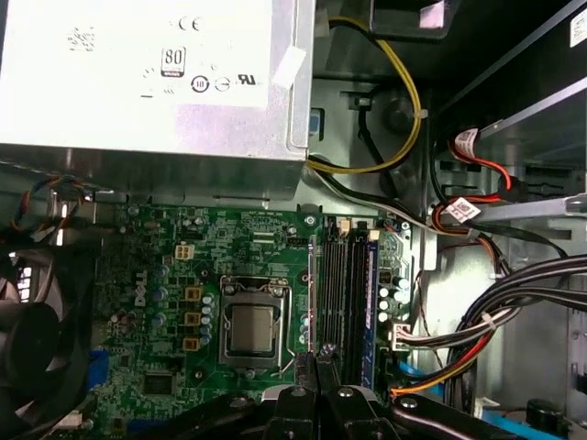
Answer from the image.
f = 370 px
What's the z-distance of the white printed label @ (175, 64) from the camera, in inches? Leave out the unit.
5.2
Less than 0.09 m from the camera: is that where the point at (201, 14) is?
No.
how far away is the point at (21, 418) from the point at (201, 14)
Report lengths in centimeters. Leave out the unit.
19.7
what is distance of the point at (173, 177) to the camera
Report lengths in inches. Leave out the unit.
7.6
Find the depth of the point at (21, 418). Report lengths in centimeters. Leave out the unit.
17.0
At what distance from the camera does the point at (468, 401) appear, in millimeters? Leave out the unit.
219
